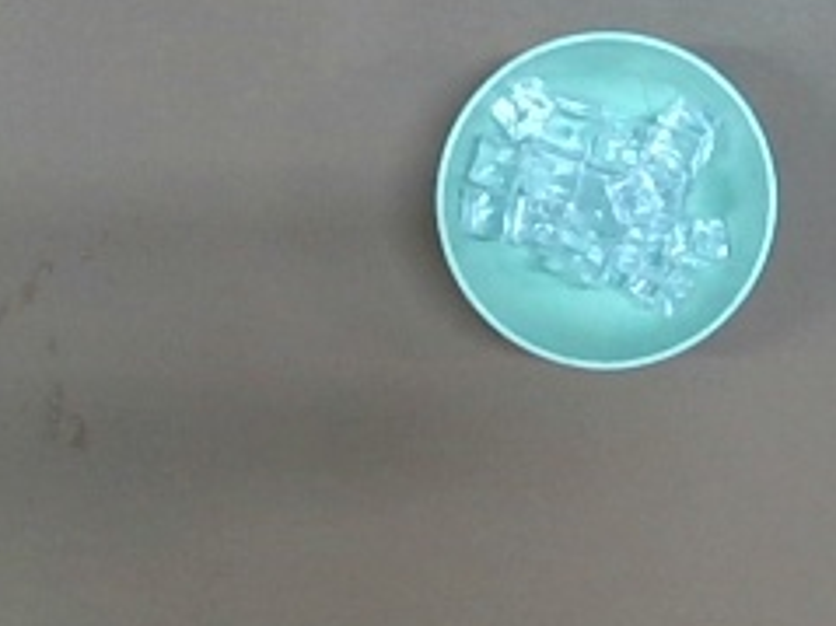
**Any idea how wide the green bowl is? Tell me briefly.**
The green bowl measures 5.3 inches across.

